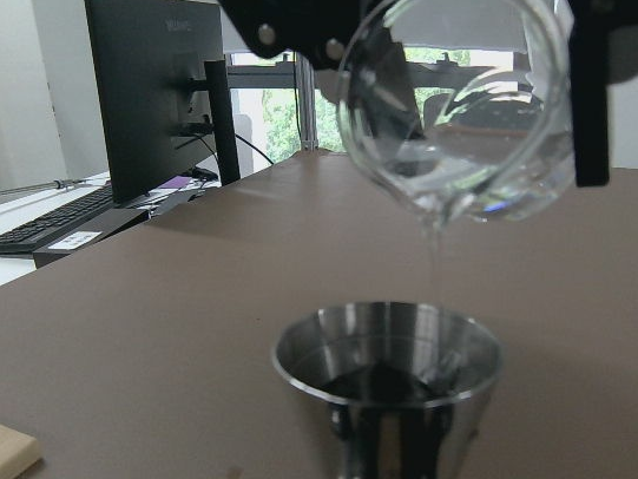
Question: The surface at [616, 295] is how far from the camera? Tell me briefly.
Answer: From the lens, the surface at [616, 295] is about 576 mm away.

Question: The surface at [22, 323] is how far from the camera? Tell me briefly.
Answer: From the lens, the surface at [22, 323] is about 591 mm away.

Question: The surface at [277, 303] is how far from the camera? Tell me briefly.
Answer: From the lens, the surface at [277, 303] is about 603 mm away.

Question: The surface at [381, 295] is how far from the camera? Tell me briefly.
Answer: From the lens, the surface at [381, 295] is about 608 mm away.

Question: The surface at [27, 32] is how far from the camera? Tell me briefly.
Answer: From the lens, the surface at [27, 32] is about 2087 mm away.

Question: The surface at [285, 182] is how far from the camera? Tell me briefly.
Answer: From the lens, the surface at [285, 182] is about 1096 mm away.

